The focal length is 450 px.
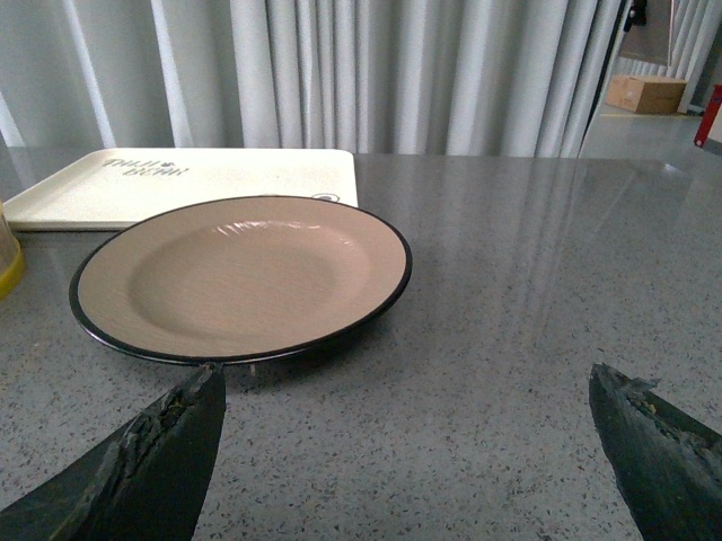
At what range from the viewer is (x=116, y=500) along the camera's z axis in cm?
6.3

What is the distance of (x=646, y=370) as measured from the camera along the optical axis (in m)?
0.289

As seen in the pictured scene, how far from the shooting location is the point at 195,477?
8.6 centimetres

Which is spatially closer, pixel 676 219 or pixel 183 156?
pixel 676 219

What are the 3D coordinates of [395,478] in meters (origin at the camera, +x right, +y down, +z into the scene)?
(0.017, 0.099, 0.218)

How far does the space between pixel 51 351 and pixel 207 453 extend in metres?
0.271

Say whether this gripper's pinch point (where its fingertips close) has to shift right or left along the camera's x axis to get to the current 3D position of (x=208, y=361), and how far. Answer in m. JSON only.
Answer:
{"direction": "left", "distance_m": 0.083}

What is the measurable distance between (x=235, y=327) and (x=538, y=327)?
0.706ft

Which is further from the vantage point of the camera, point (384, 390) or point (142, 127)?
point (142, 127)

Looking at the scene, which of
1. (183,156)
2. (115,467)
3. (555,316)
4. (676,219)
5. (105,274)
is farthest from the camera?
(183,156)

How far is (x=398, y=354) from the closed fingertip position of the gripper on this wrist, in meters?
0.201

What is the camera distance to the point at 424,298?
360mm

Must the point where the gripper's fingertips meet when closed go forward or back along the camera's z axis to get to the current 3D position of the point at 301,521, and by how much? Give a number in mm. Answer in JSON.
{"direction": "forward", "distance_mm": 99}

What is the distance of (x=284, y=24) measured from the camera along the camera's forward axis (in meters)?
0.623

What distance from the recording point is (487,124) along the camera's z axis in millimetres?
732

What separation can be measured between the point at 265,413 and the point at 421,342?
4.57 inches

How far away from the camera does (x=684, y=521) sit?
7.4 cm

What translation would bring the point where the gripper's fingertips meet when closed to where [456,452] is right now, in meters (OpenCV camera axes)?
(0.041, 0.069, 0.131)

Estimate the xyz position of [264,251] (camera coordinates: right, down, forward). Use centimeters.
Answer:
(-8.0, -2.0, 37.3)

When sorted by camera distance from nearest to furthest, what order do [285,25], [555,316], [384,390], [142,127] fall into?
[384,390] < [555,316] < [285,25] < [142,127]

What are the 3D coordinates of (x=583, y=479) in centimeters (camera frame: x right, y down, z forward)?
(11.0, 10.0, 21.9)

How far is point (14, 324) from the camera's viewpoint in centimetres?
32.2

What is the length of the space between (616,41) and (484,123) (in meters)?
0.212

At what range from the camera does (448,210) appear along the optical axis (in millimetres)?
524

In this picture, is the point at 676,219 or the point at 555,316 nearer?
the point at 555,316

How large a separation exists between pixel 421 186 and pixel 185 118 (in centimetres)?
38.3

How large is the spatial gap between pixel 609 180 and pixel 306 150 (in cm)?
43.9
